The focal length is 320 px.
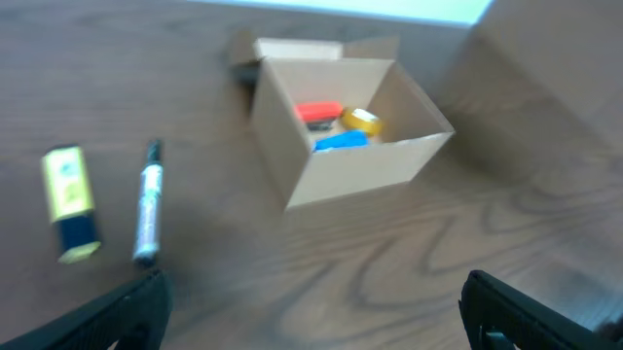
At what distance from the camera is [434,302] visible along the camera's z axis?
33.7cm

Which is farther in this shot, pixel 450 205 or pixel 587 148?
pixel 587 148

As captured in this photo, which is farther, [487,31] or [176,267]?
[487,31]

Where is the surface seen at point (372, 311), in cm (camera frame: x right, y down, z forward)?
(5.7, 13.4, 31.0)

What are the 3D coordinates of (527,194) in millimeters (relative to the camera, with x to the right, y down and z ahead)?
(347, 31, 510)

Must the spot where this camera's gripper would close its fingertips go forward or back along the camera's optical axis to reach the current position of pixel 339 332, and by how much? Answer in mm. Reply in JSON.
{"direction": "forward", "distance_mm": 193}

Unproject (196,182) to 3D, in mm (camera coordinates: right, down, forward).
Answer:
(-126, 7, 337)

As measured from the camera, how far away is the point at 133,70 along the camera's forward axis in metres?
0.408

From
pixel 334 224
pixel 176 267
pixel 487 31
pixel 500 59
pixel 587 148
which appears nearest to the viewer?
pixel 176 267

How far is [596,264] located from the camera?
1.497 feet

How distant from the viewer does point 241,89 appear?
0.451m

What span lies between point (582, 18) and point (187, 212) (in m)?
0.969

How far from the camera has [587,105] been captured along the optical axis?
0.761m

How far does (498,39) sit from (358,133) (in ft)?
2.481

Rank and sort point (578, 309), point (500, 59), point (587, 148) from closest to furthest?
1. point (578, 309)
2. point (587, 148)
3. point (500, 59)

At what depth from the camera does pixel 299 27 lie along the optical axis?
0.614 m

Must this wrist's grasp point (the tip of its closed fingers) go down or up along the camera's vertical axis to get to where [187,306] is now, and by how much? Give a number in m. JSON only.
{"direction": "down", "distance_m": 0.076}

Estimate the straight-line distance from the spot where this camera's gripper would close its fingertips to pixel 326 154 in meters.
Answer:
0.196

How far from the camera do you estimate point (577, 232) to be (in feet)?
1.608

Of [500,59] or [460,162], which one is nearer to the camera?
[460,162]

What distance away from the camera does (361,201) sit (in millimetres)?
391

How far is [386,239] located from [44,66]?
1.476 feet

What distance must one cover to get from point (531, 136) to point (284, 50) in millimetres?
524

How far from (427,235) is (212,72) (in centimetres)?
36.9

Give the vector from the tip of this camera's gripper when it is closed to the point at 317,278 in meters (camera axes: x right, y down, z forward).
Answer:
(0.005, 0.068, 0.218)

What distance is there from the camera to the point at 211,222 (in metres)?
0.315

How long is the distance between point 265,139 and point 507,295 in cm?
31.3
